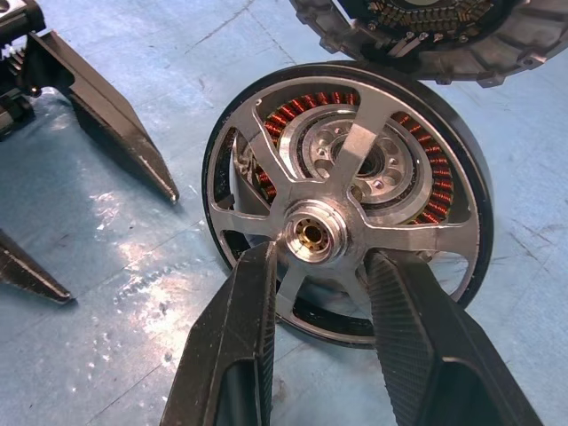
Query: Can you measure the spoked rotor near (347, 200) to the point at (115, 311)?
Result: 9.0 centimetres.
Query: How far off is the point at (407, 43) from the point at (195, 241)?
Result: 10.1 centimetres.
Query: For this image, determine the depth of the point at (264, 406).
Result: 6.3 centimetres.
